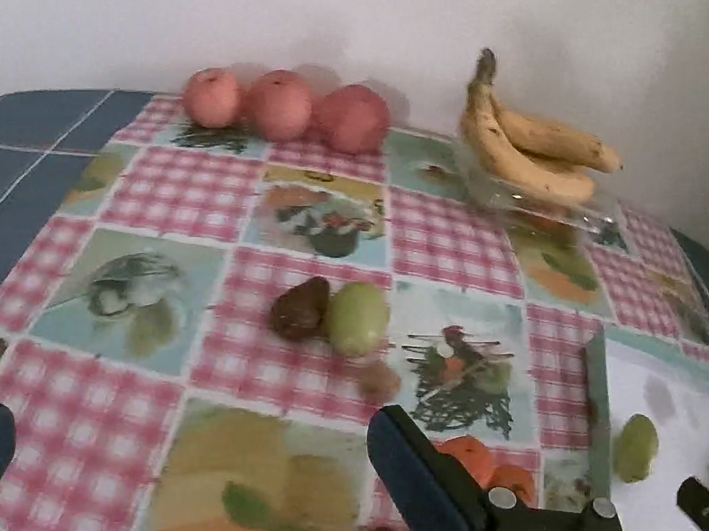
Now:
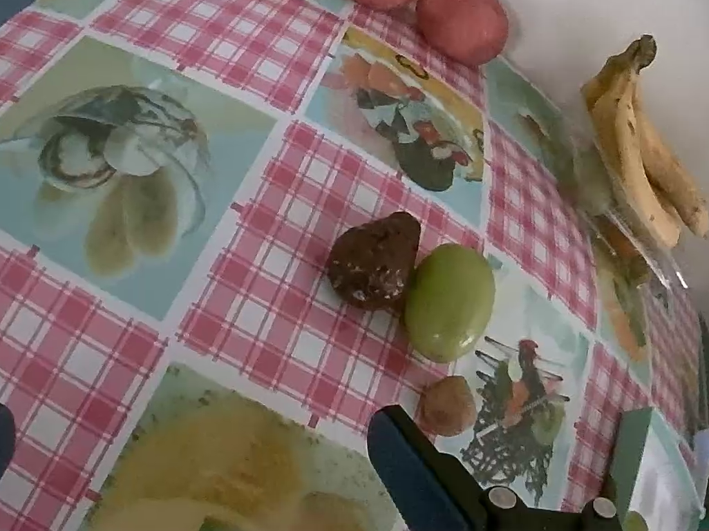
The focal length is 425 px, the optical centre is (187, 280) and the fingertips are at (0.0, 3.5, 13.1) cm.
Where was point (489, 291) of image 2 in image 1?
[379, 305]
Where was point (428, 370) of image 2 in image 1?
[354, 366]
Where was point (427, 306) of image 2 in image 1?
[334, 326]
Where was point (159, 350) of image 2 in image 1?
[180, 392]
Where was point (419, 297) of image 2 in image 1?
[330, 325]
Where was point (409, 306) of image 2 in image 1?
[327, 331]
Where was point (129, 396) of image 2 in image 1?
[166, 420]
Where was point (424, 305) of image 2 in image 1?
[332, 329]
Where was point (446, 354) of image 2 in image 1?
[357, 353]
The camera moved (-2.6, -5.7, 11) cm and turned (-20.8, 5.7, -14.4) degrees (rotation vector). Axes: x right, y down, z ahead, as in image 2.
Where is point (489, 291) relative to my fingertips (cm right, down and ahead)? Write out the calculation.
Same point in image 1: (379, 305)
Lens distortion: too large to triangulate
Estimated depth ≈ 14.5 cm
Right of the camera ≈ 12.6 cm
Down from the camera ≈ 0.4 cm
From the fingertips = (right, down, depth) - fingertips = (12.6, 0.4, 14.5) - (0.0, 3.5, 13.1) = (12.6, -3.1, 1.4) cm
Between the fingers? no
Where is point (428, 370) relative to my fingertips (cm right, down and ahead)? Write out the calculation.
Same point in image 1: (354, 366)
Lens distortion: too large to triangulate
Estimated depth ≈ 16.6 cm
Right of the camera ≈ 10.8 cm
Down from the camera ≈ 4.1 cm
From the fingertips = (right, down, depth) - fingertips = (10.8, 4.1, 16.6) - (0.0, 3.5, 13.1) = (10.8, 0.6, 3.5) cm
Between the fingers? no
